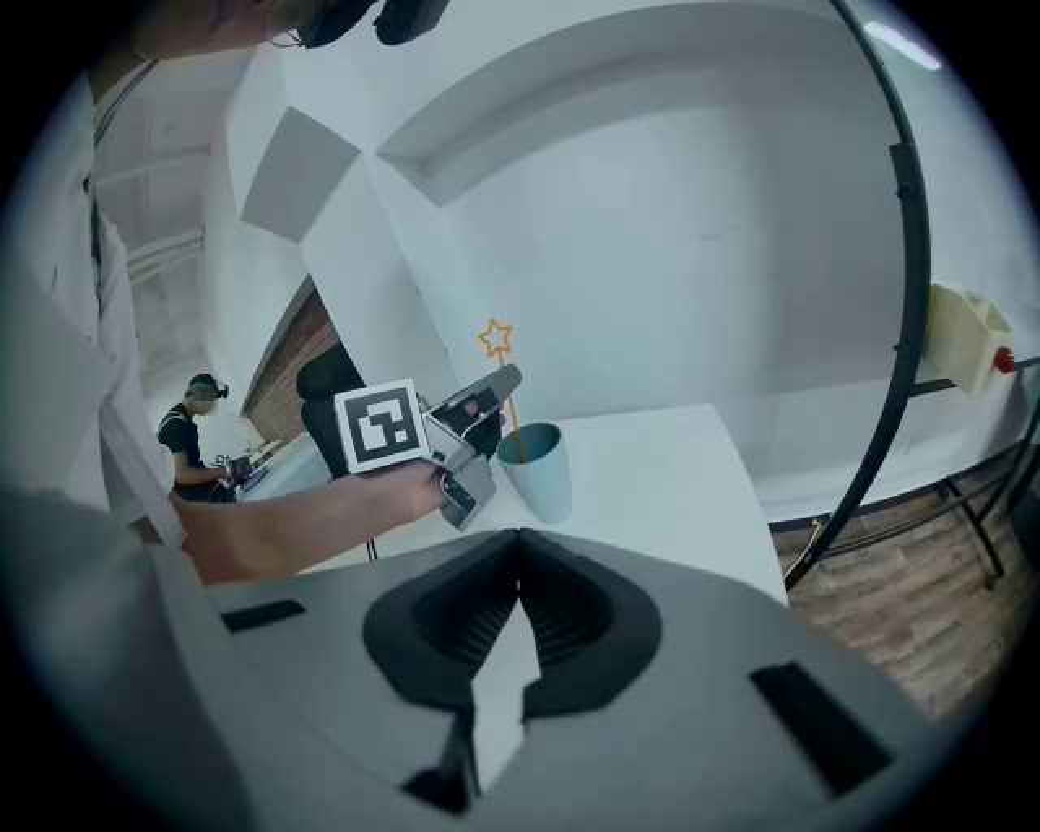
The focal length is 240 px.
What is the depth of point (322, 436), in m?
0.89
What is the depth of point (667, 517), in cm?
25.8
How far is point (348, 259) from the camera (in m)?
0.48
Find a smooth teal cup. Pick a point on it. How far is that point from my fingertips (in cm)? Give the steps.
Where the fingertips would meet: pixel (504, 529), depth ≈ 10.7 cm
Smooth teal cup: pixel (540, 472), depth ≈ 25.9 cm
Ahead = object depth - fingertip depth = 25.9 - 10.7 = 15.2 cm
Right of the fingertips ≈ 2.9 cm
Down from the fingertips ≈ 0.9 cm
Distance = √(ahead² + right² + down²) = √(15.2² + 2.9² + 0.9²) = 15.5 cm
